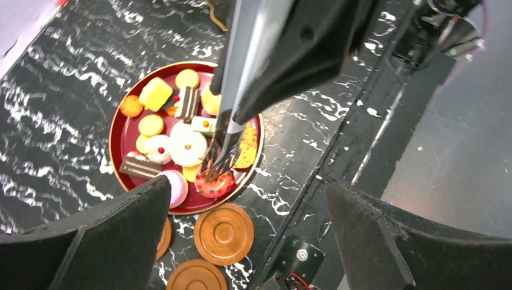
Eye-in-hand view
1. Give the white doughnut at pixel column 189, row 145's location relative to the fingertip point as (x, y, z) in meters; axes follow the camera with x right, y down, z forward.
(-0.113, -0.022, 0.338)
